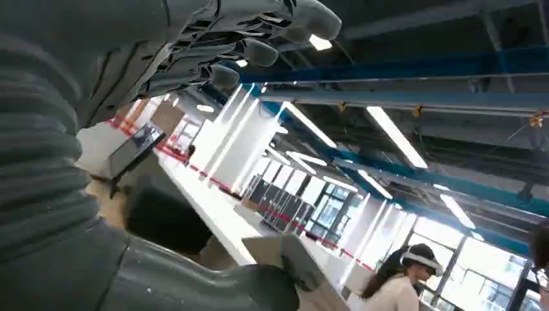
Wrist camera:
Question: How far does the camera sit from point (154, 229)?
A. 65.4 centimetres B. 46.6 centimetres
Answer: A

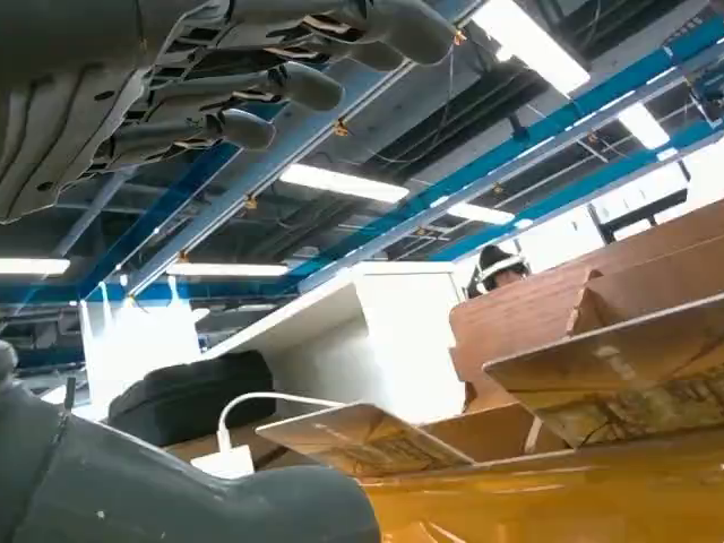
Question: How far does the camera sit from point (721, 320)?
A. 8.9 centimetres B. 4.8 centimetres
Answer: A

